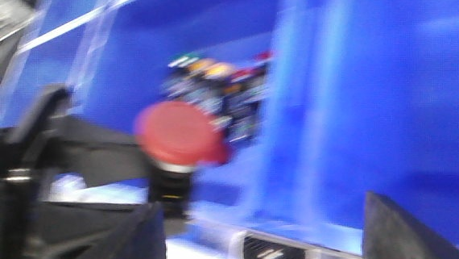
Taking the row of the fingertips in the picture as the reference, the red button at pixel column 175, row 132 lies above it.
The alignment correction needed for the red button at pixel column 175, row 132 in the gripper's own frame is 4 centimeters to the left and 0 centimeters up.
